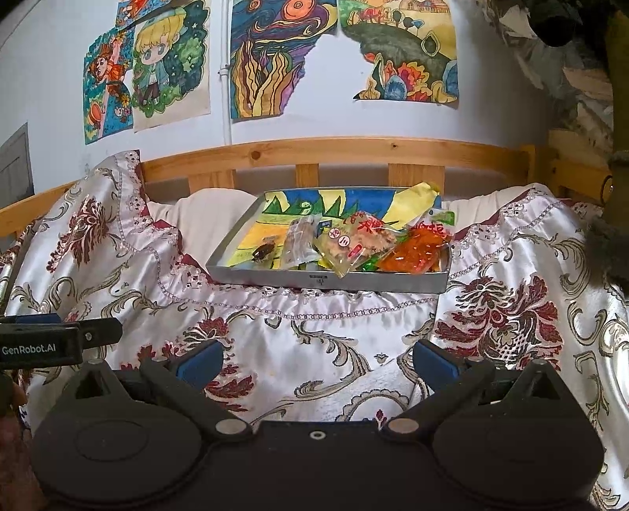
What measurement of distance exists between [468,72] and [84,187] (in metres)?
0.852

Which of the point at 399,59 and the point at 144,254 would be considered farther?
the point at 399,59

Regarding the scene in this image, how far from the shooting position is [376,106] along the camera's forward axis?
1.839 ft

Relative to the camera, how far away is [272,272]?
1.315 feet

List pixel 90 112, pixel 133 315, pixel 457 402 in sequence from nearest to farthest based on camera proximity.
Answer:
pixel 457 402 → pixel 133 315 → pixel 90 112

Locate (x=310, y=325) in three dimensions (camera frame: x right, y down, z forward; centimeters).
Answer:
(-0.9, 6.2, 33.2)

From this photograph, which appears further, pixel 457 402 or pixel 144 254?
pixel 144 254

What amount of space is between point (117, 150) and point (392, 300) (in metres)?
0.851

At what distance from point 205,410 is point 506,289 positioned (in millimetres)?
347

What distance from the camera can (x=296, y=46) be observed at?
1.697 ft

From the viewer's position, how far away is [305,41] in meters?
0.510

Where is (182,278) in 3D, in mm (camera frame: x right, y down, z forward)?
(-217, 12, 434)

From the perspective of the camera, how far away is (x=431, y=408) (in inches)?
2.44

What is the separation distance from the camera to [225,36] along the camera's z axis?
0.513m

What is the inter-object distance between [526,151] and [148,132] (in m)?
0.939

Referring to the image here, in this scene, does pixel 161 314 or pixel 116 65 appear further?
pixel 116 65

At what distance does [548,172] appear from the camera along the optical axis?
458 mm

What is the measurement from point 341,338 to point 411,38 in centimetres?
63.2

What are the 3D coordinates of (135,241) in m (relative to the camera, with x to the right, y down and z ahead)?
(-0.332, -0.054, 0.458)

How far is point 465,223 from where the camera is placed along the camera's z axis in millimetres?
436

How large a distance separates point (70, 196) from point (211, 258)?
13.80 inches

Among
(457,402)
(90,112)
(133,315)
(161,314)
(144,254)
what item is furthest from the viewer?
(90,112)

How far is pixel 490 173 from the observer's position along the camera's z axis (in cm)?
52.4
